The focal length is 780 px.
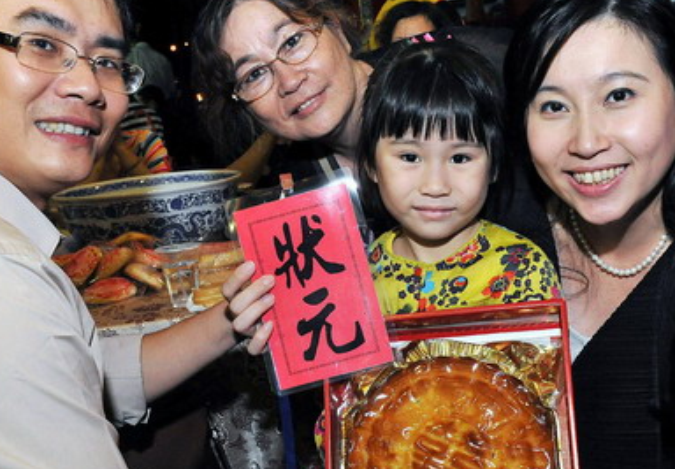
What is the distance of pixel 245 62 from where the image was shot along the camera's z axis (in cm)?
253

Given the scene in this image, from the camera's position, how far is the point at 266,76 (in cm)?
254

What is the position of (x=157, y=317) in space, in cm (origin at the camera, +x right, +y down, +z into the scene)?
(-58, 27, 249)

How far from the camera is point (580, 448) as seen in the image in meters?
1.93

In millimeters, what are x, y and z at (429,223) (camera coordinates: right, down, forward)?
(255, -28, 2166)

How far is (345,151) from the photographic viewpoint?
111 inches

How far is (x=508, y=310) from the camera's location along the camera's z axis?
5.40 ft

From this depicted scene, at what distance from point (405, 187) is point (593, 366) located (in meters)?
0.69

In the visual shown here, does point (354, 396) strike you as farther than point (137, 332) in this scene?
No

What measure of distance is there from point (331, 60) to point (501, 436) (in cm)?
142

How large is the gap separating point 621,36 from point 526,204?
0.61 meters

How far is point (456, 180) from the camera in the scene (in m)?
2.14

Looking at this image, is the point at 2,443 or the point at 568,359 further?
the point at 568,359

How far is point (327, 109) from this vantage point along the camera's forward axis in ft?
8.36

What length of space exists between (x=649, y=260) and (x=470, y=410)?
688 millimetres

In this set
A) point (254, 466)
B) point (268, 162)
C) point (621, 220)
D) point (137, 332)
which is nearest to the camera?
point (621, 220)

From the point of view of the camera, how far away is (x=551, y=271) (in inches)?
81.3

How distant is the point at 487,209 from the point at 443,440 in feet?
2.93

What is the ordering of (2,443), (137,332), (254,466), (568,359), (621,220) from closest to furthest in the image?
(2,443), (568,359), (621,220), (137,332), (254,466)

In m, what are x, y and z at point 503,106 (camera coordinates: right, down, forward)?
(0.46, -0.35, 2.20)

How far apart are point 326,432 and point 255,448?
1.33 meters

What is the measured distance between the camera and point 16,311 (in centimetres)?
131

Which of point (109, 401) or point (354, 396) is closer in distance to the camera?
point (354, 396)
